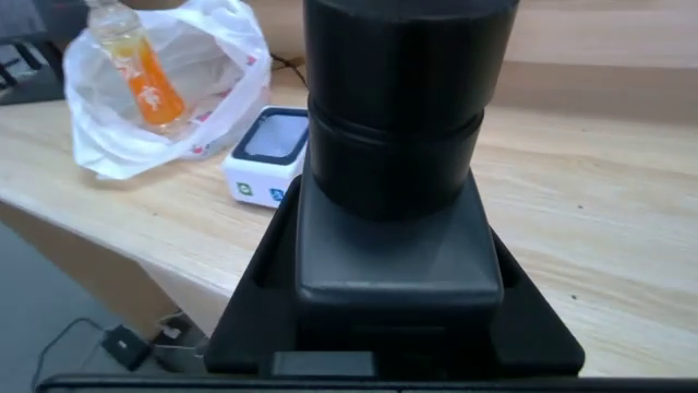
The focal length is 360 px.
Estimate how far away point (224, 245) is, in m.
0.402
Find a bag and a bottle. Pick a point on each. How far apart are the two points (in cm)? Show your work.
Bag: at (212, 20), depth ≈ 52.5 cm
Bottle: at (115, 26), depth ≈ 49.8 cm
Difference across the image ≈ 12.7 cm
Depth difference = 52.5 - 49.8 = 2.7 cm
Distance = sqrt(difference across the image^2 + depth difference^2) = sqrt(12.7^2 + 2.7^2) = 13.0 cm
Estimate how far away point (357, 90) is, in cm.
6.0
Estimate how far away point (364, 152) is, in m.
0.068
